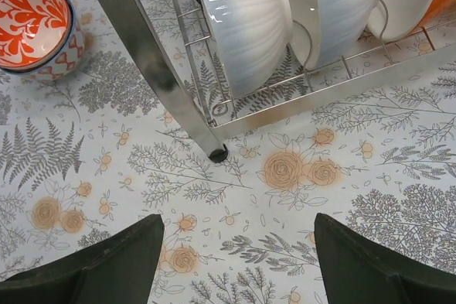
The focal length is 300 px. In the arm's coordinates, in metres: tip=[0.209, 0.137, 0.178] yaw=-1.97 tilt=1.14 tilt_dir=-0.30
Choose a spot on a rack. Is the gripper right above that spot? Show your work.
Rack: at (186, 100)
Where the gripper would land: (273, 242)
Offset right in the image ≈ -0.049 m
Offset up in the image ≈ 0.095 m
Image right, in the arm's axes = (cos(yaw), sin(yaw)) = (cos(-1.97), sin(-1.97)) = (-0.389, -0.921)
Image up, in the arm's axes = (-sin(yaw), cos(yaw)) = (0.921, -0.389)
Move = offset right × image right + offset up × image up = -0.049 × (-0.389, -0.921) + 0.095 × (0.921, -0.389) = (0.107, 0.008) m
Target = tip + move = (0.209, 0.137) + (0.107, 0.008) = (0.316, 0.145) m
Distance to move = √(0.107² + 0.008²) = 0.107 m
Lined up (within 0.02 m)? 0.107 ≥ 0.02, so no
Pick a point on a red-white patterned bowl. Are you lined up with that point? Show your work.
Red-white patterned bowl: at (32, 22)
Where the gripper would land: (273, 242)
Offset right in the image ≈ -0.300 m
Offset up in the image ≈ 0.278 m
Image right, in the arm's axes = (cos(yaw), sin(yaw)) = (cos(-1.97), sin(-1.97)) = (-0.389, -0.921)
Image up, in the arm's axes = (-sin(yaw), cos(yaw)) = (0.921, -0.389)
Move = offset right × image right + offset up × image up = -0.300 × (-0.389, -0.921) + 0.278 × (0.921, -0.389) = (0.373, 0.168) m
Target = tip + move = (0.209, 0.137) + (0.373, 0.168) = (0.582, 0.305) m
Distance to move = √(0.373² + 0.168²) = 0.409 m
Lined up (within 0.02 m)? 0.409 ≥ 0.02, so no
